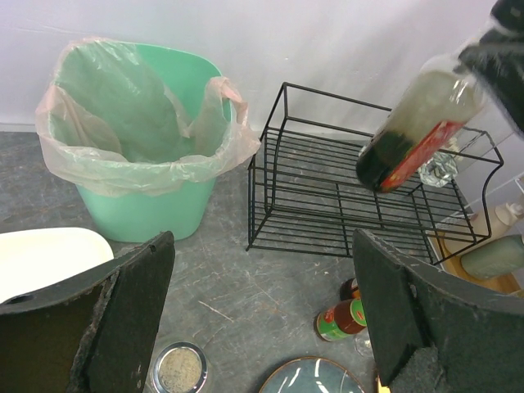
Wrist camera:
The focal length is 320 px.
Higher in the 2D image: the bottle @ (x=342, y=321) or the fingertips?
the fingertips
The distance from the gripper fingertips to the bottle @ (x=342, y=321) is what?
approx. 41.0 centimeters
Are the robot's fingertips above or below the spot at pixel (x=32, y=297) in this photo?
above
